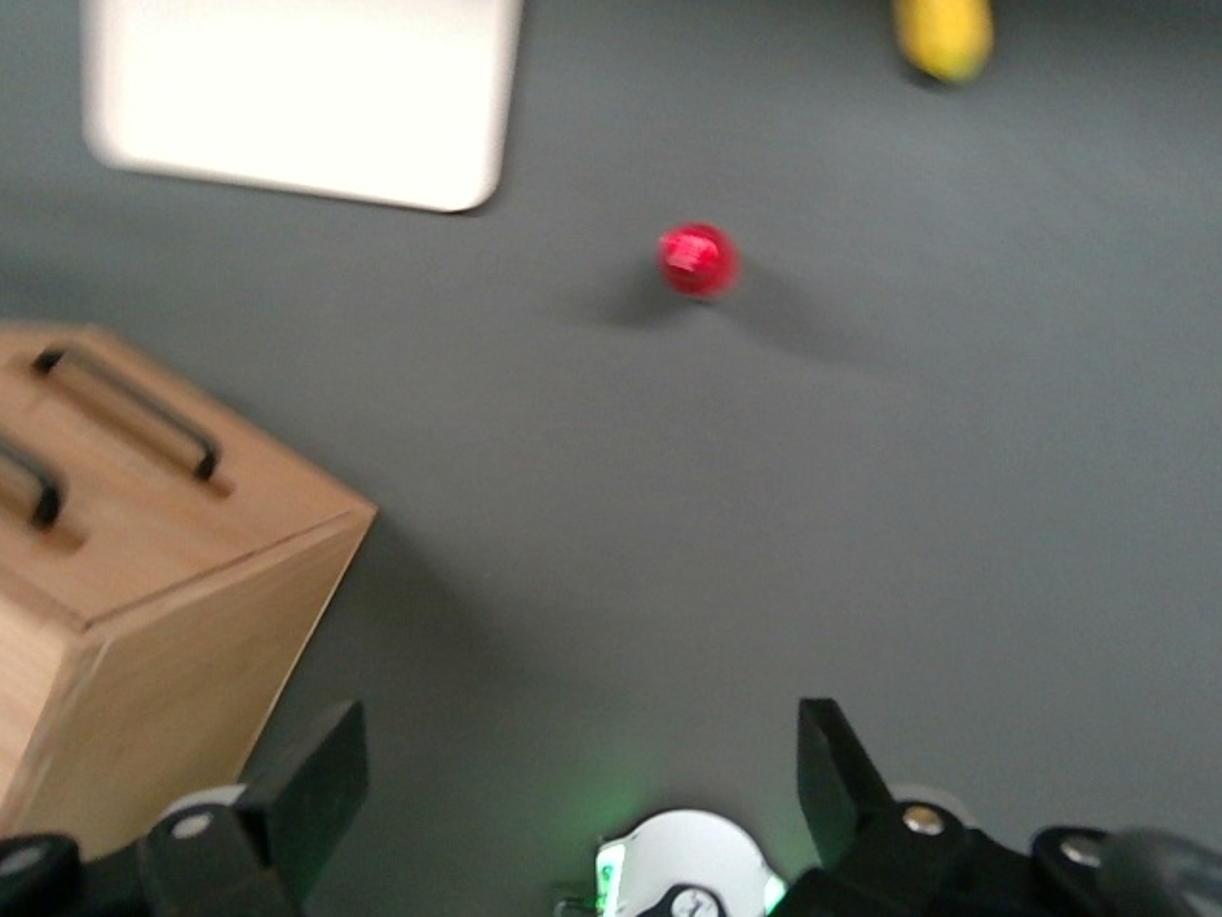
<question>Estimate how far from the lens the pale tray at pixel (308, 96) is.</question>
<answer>64 centimeters</answer>
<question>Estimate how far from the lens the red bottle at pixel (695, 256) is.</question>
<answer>56 centimeters</answer>
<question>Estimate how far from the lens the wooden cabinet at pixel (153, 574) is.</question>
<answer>47 centimeters</answer>
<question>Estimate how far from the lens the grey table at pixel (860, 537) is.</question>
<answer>65 centimeters</answer>
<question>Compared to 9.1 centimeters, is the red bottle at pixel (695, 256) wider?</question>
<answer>No</answer>
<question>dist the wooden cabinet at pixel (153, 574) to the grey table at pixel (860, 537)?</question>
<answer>54 centimeters</answer>
